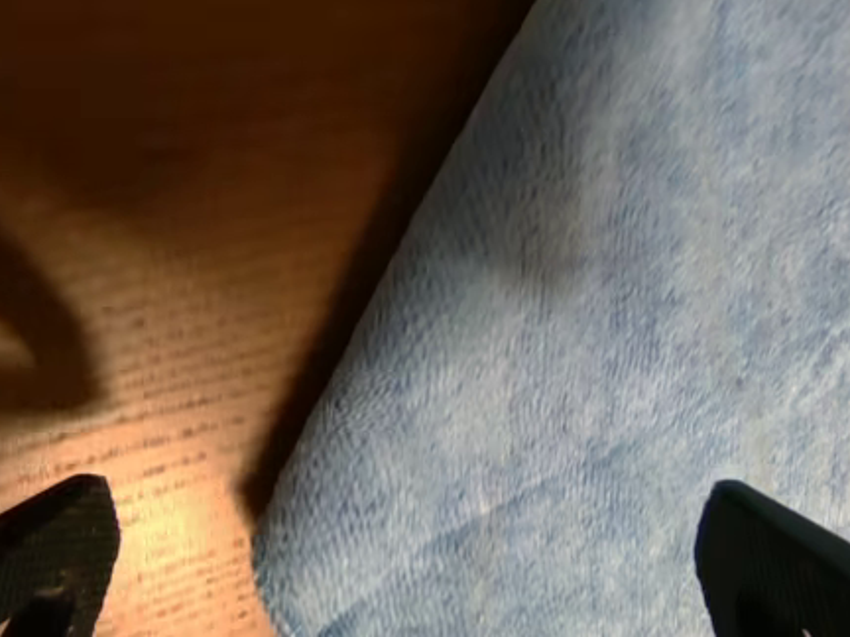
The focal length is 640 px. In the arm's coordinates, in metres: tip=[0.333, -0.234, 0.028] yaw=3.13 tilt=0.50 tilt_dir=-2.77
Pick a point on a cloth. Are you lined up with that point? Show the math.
Cloth: pixel (699, 299)
Going straight down, the gripper lands at: (322, 420)
Offset right in the picture ≈ 0.102 m
Offset up in the picture ≈ 0.012 m
Picture right, in the arm's axes = (cos(yaw), sin(yaw)) = (cos(3.13), sin(3.13)) = (-1.000, 0.012)
Picture up, in the arm's axes = (-sin(yaw), cos(yaw)) = (-0.012, -1.000)
Move = offset right × picture right + offset up × picture up = 0.102 × (-1.000, 0.012) + 0.012 × (-0.012, -1.000) = (-0.102, -0.011) m
New position = tip + move = (0.333, -0.234) + (-0.102, -0.011) = (0.231, -0.245) m
Distance to move = √((-0.102)² + (-0.011)²) = 0.103 m
Lined up (within 0.02 m)? 0.103 ≥ 0.02, so no
